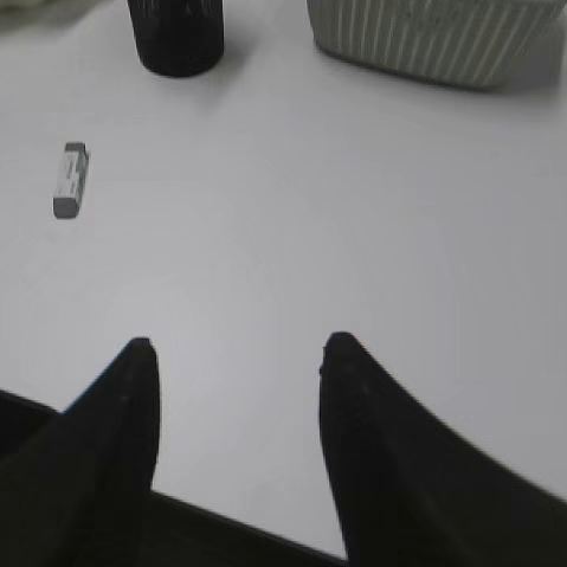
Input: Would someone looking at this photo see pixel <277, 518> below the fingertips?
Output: Yes.
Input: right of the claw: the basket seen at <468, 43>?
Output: Yes.
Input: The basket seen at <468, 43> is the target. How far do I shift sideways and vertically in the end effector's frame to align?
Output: You'd move 17.5 cm to the right and 4.1 cm up.
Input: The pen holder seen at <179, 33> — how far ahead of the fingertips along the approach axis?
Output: Close to 39.5 cm.
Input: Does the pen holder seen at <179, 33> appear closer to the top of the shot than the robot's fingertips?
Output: Yes.
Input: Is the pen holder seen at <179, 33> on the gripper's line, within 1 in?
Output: No.
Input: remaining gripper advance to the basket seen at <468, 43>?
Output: Approximately 36.0 cm.
